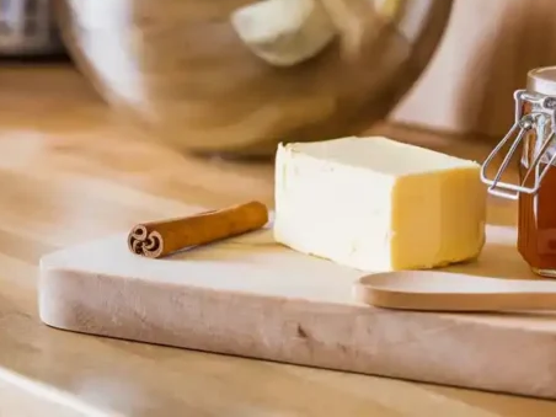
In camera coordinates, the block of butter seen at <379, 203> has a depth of 41.8 inches.
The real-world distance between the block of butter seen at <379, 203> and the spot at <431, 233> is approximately 1.1 inches.
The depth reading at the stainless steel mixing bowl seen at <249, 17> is 52.5 inches.
